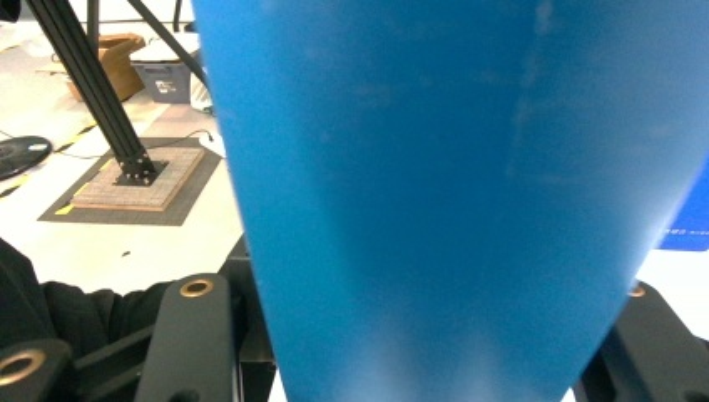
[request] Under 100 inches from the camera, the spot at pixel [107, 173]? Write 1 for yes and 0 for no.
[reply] 1
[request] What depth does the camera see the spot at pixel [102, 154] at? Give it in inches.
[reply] about 77.1 inches
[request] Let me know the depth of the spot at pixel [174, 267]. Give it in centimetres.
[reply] about 132.7 centimetres
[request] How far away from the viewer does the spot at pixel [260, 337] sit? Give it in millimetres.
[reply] about 86 millimetres
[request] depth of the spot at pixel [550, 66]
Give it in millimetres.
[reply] about 35 millimetres
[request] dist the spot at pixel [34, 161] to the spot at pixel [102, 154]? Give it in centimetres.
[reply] about 36.0 centimetres
